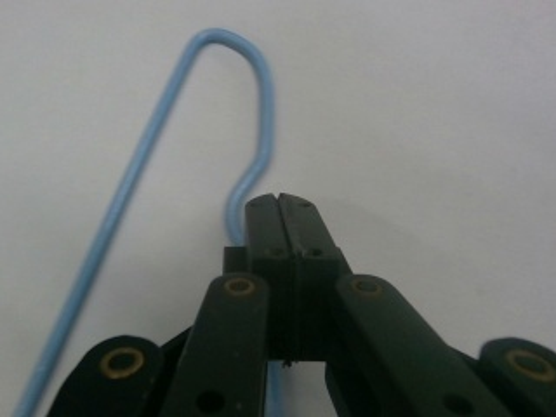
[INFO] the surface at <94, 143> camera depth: 4.9 inches
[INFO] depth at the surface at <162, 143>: 4.9 inches
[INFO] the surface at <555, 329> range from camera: 4.5 inches
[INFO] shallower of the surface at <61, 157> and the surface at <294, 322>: The surface at <294, 322>
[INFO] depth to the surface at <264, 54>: 5.4 inches
